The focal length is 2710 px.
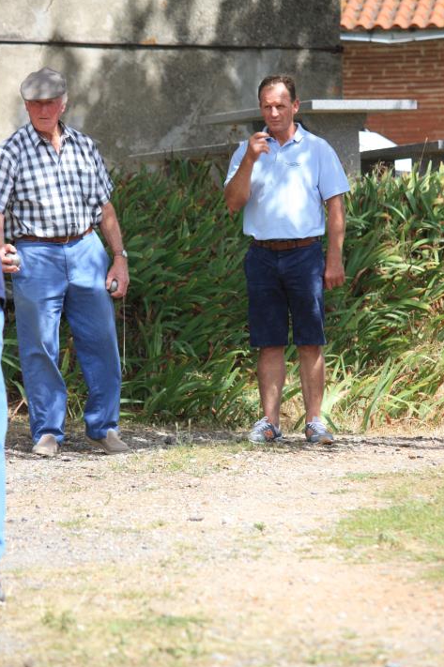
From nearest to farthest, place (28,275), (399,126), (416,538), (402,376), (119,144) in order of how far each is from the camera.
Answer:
(416,538) < (28,275) < (402,376) < (119,144) < (399,126)

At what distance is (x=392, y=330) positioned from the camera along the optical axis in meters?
18.1

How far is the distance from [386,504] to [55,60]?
12.2m

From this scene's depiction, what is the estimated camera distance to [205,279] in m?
17.5

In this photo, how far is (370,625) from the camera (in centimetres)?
808

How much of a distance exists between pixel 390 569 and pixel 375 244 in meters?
9.36

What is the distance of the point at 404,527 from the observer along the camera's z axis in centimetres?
1048

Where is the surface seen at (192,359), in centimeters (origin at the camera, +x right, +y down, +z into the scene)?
(-18, 16, 1698)

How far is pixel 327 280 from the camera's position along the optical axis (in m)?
14.7

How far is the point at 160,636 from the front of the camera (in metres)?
7.82

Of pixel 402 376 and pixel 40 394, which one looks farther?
pixel 402 376

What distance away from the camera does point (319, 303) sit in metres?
14.7

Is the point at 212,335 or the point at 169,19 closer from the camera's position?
the point at 212,335

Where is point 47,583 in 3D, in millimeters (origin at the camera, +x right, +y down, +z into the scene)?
(-593, 851, 9187)

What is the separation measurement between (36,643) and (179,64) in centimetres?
1648

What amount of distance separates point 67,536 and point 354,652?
3.15m

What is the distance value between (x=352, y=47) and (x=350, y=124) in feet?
84.1

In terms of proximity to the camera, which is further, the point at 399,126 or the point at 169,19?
the point at 399,126

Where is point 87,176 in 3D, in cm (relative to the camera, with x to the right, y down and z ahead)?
(-70, -82, 1409)

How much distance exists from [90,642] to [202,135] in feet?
54.8

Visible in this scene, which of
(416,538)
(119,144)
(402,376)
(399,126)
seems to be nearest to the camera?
(416,538)

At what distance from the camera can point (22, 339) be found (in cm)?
1430

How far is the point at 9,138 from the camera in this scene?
551 inches
